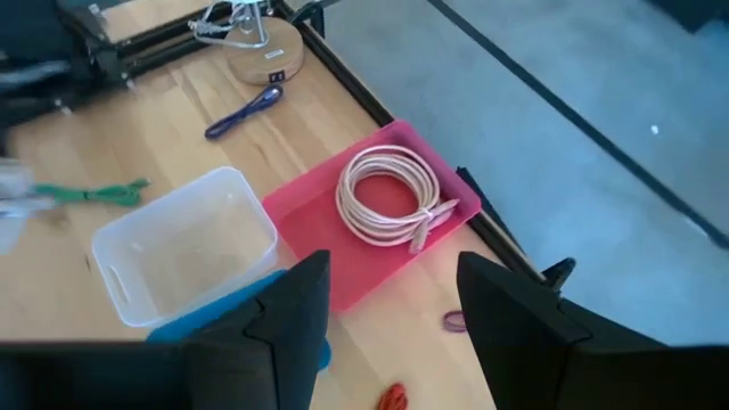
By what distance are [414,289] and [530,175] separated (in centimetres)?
131.5

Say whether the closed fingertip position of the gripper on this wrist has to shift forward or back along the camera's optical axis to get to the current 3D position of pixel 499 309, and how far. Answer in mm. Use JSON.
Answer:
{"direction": "back", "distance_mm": 28}

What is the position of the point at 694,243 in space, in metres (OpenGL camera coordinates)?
(1.386, -0.162, -1.534)

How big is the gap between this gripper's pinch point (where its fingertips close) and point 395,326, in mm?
419

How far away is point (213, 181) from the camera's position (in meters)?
0.503

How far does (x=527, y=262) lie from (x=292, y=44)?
53.7cm

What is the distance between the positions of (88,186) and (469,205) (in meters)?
0.569

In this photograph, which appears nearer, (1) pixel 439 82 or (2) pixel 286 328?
(2) pixel 286 328

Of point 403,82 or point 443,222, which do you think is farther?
point 403,82

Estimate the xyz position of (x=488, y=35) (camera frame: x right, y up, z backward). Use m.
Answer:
(0.681, 0.914, -2.000)

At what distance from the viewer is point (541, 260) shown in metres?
1.462

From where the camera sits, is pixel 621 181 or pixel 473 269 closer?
pixel 473 269

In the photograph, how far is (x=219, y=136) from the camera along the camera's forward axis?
2.013ft

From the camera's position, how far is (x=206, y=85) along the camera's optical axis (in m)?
0.657

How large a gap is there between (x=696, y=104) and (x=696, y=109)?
3.9 cm

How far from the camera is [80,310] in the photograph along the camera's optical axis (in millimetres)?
484

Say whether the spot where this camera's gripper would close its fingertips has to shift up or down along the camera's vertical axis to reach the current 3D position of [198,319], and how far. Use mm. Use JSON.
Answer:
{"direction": "down", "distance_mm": 118}

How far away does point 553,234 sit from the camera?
151.5 centimetres

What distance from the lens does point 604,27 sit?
6.832 ft

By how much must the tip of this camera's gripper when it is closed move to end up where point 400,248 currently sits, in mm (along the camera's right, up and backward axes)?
(45, -47, -437)

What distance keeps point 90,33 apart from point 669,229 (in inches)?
79.60

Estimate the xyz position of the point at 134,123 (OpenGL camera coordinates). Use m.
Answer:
(-0.380, 0.135, -0.614)

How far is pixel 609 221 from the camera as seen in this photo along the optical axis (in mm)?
1553

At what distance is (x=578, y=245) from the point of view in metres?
1.498

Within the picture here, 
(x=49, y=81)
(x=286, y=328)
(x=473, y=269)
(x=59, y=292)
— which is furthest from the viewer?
(x=49, y=81)

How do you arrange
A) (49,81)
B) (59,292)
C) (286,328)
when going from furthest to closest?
(49,81) > (59,292) > (286,328)

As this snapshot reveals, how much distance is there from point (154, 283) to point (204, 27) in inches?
18.19
